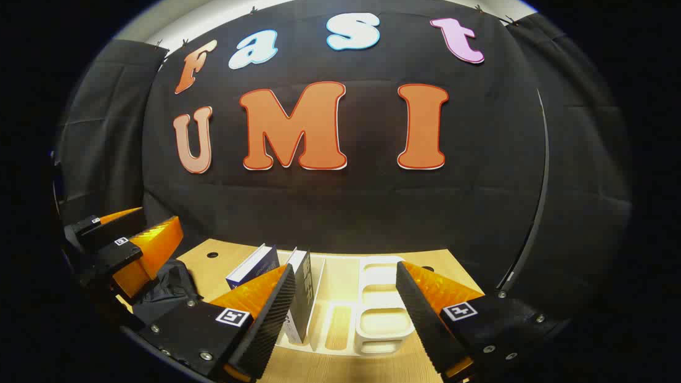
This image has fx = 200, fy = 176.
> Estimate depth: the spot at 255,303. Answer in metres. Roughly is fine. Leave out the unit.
0.09
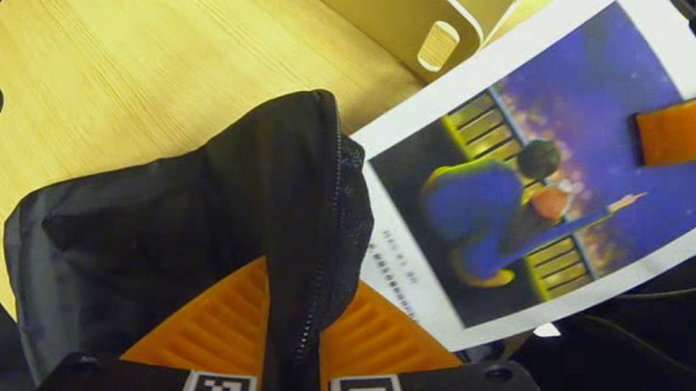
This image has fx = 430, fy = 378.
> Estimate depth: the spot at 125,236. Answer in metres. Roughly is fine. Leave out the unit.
0.32
